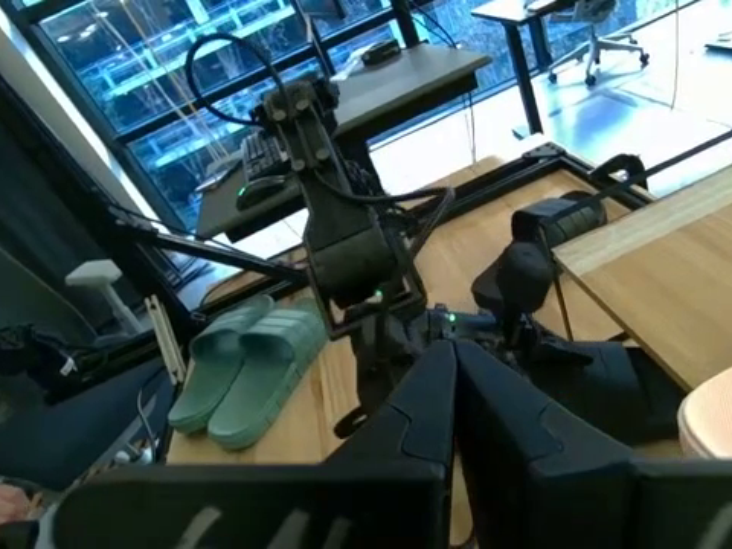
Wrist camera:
| distant one of the spot at (687, 139), the spot at (77, 124) | The spot at (77, 124) |
| camera-to-spot at (645, 127) distance | 2.7 m |
| camera proximity the spot at (473, 78) vs the spot at (72, 29) | The spot at (473, 78) |
| depth reading for the spot at (270, 249) | 1.1 m |
| the spot at (536, 285) distance to camera | 0.4 m |
